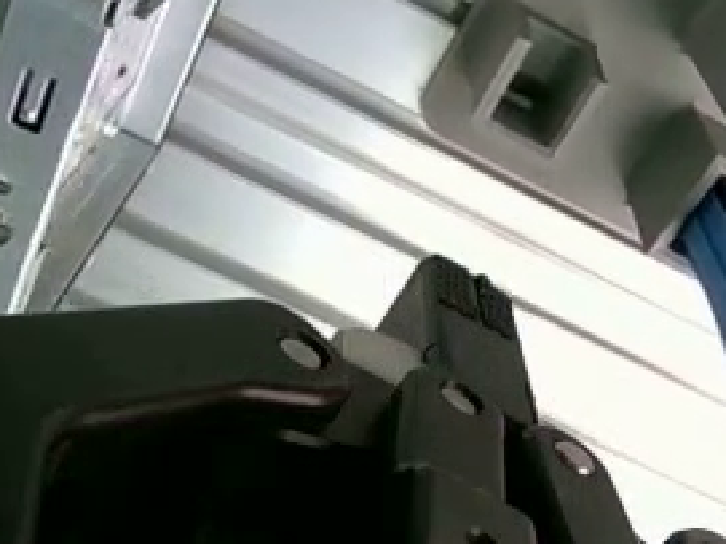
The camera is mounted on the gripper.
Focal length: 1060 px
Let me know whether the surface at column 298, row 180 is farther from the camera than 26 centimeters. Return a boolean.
true
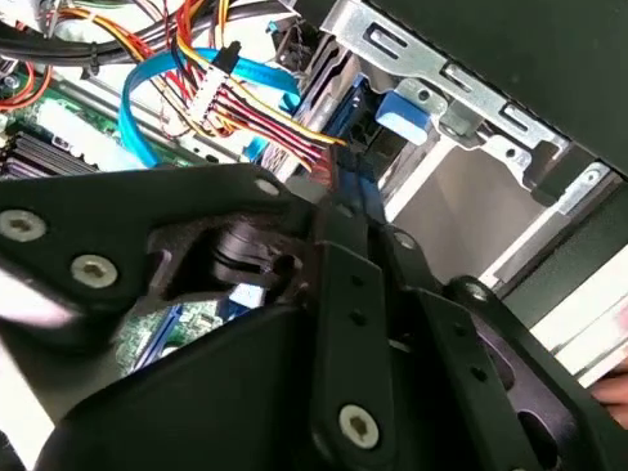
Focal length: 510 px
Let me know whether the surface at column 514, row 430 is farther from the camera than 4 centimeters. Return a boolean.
true
